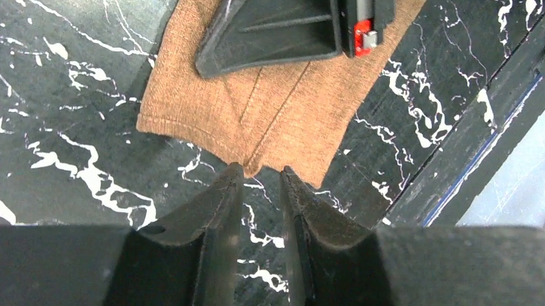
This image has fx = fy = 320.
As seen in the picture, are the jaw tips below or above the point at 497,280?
above
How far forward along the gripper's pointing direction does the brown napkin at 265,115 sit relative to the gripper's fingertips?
2.8 in
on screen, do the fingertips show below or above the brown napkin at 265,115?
below
